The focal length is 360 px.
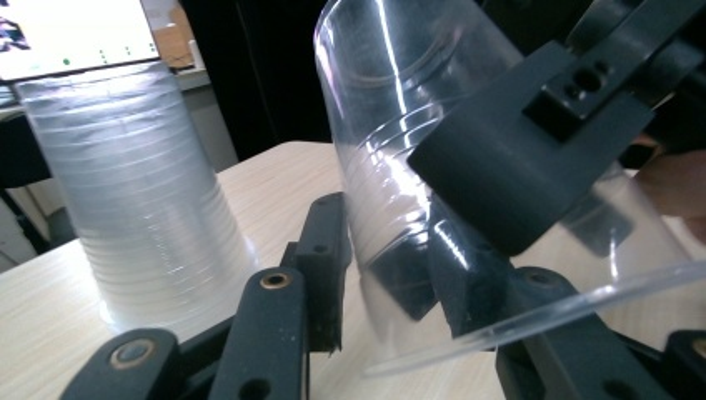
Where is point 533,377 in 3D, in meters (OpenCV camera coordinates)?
(0.035, 0.034, 0.069)

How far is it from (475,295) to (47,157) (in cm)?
14.9

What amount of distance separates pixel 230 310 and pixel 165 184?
0.206 ft

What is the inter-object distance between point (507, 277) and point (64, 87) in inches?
5.73

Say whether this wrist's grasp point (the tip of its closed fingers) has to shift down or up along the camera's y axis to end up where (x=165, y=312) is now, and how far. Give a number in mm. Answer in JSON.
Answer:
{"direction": "down", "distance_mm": 38}

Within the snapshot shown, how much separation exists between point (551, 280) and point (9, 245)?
1.565 m

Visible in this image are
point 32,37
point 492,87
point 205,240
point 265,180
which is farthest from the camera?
point 32,37

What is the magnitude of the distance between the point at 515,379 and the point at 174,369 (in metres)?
0.063

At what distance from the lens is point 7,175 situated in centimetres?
91.8

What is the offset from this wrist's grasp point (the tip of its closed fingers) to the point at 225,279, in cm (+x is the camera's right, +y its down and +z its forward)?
(-6.6, 2.7, 4.6)

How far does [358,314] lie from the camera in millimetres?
261

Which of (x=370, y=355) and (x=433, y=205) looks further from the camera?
(x=370, y=355)

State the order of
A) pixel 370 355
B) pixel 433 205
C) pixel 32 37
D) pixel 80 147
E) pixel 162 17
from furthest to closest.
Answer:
1. pixel 162 17
2. pixel 32 37
3. pixel 370 355
4. pixel 80 147
5. pixel 433 205

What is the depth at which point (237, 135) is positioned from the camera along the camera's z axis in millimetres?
1514

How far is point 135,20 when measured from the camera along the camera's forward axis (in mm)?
1414

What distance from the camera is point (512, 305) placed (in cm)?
6.8

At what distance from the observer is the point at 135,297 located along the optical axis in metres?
0.142

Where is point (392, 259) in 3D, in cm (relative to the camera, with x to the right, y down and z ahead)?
(1.1, 1.6, 9.9)

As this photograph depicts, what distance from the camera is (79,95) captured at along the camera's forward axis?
4.65 inches

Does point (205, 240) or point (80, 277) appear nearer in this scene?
point (205, 240)

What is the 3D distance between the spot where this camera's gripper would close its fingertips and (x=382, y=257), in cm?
1.5

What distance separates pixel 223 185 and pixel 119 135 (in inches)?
16.51

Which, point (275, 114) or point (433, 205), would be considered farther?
point (275, 114)

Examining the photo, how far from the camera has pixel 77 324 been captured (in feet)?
0.967

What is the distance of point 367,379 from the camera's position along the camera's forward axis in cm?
21.3

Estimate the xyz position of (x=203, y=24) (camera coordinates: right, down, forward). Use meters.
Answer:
(-0.551, -0.650, 1.325)

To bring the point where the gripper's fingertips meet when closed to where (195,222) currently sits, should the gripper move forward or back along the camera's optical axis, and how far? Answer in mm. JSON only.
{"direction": "forward", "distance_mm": 34}
